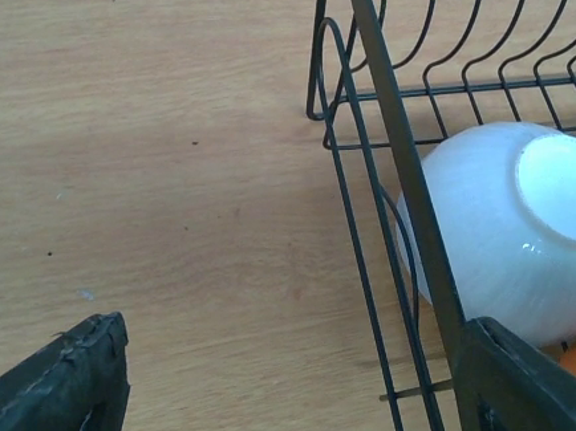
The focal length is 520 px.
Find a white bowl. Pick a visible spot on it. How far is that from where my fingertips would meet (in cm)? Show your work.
Where the fingertips would meet: pixel (291, 345), depth: about 9.5 cm
White bowl: pixel (532, 206), depth: about 22.4 cm
Ahead = object depth - fingertip depth = 22.4 - 9.5 = 12.9 cm
Right of the fingertips: about 10.6 cm
Down from the fingertips: about -1.5 cm
Total distance = sqrt(ahead^2 + right^2 + down^2) = sqrt(12.9^2 + 10.6^2 + (-1.5)^2) = 16.8 cm
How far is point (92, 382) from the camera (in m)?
0.079
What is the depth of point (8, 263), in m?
0.273
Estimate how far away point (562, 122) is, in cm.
35.7
